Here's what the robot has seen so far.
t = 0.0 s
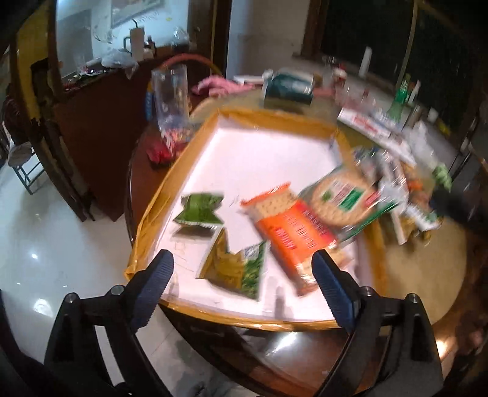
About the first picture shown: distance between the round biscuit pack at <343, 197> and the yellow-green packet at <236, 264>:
132 millimeters
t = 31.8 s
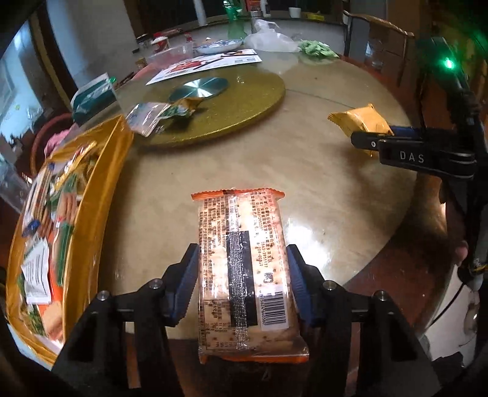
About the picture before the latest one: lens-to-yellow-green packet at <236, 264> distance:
145 millimeters
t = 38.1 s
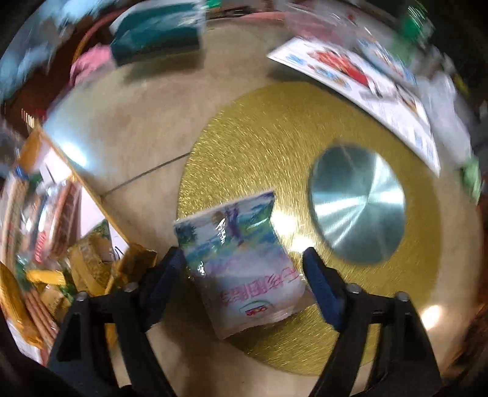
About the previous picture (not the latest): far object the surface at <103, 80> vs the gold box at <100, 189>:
The surface at <103, 80>
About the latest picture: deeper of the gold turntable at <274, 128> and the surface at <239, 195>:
The gold turntable at <274, 128>
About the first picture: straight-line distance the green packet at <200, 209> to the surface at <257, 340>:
150 millimeters
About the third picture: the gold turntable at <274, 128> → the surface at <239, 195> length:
74 millimeters
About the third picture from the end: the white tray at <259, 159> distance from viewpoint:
280 millimeters
